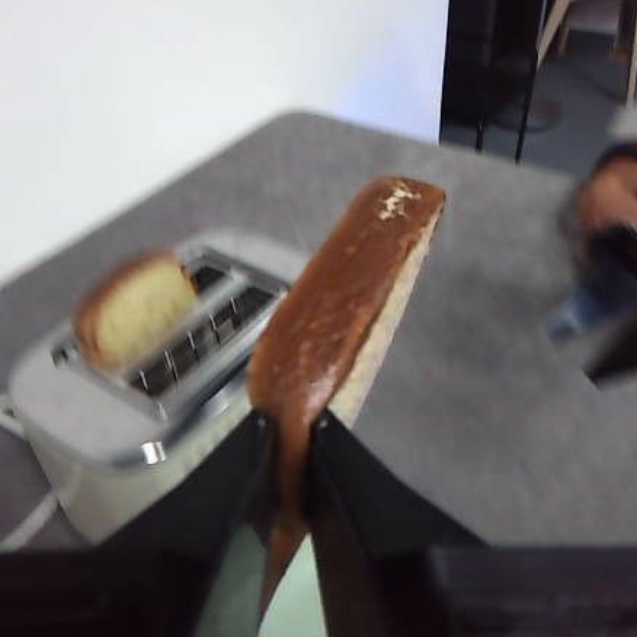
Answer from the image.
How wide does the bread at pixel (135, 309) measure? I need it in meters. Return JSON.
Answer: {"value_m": 0.065}
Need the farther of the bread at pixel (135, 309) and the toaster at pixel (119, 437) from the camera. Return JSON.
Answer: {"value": "bread"}
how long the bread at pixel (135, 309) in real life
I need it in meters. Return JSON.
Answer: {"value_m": 0.102}
